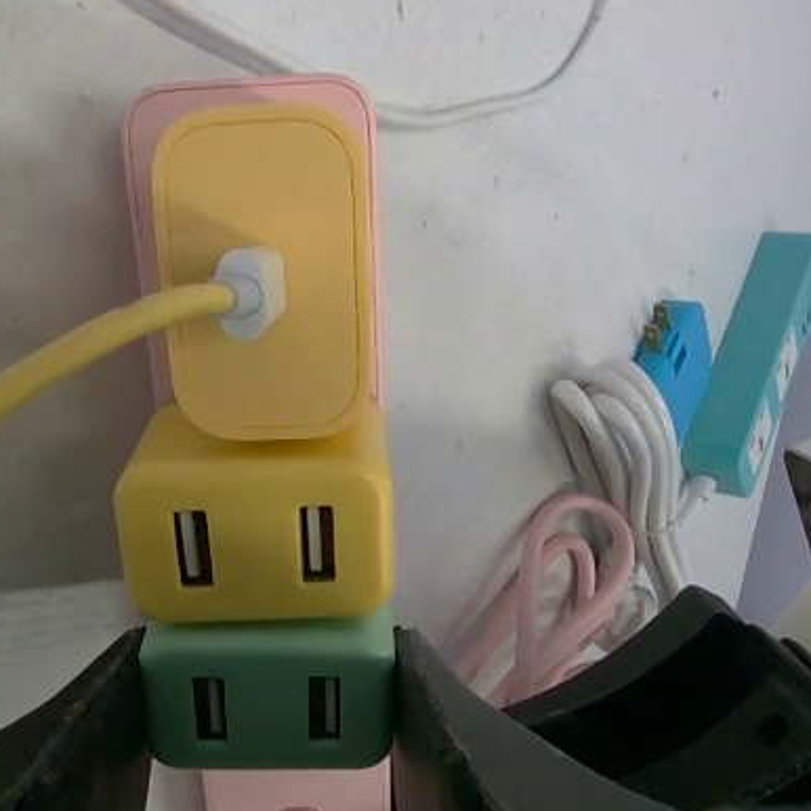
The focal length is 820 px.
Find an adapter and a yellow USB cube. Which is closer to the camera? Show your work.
Adapter: pixel (732, 435), depth ≈ 44.3 cm
Yellow USB cube: pixel (236, 530), depth ≈ 11.9 cm
Compare the depths: 11.9 < 44.3
Closer: yellow USB cube
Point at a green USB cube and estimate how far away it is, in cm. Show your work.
Position in the image: (269, 696)
Endpoints: (147, 705), (392, 685)
Size in the image = √((392 − 147)² + (705 − 685)²) = 246 px
Actual size ≈ 3.8 cm
Depth = focal length × actual size / size in the image = 820 × 3.8 / 246 = 12.7 cm
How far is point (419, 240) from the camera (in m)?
0.235
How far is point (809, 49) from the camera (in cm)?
47.7
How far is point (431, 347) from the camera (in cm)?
25.1
